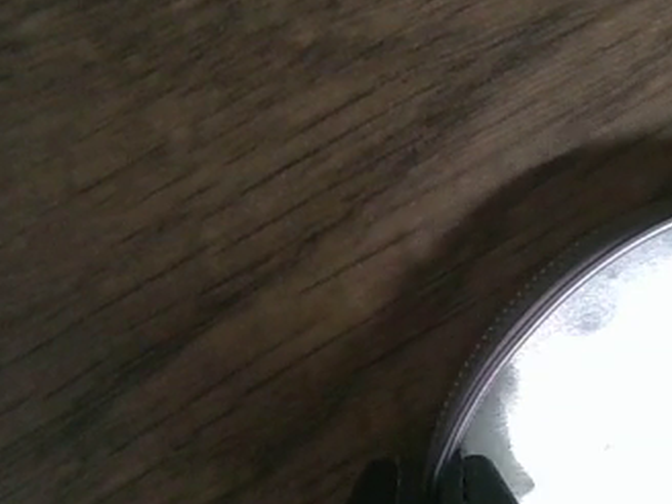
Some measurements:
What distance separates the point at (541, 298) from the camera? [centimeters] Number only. 9.3
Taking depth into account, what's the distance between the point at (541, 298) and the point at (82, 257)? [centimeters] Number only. 5.3
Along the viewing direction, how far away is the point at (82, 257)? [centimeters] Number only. 9.4
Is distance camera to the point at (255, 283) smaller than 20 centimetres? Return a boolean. True
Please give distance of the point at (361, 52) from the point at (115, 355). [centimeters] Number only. 4.5
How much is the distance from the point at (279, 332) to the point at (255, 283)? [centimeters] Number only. 0.7
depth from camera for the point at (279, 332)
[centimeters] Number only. 9.6
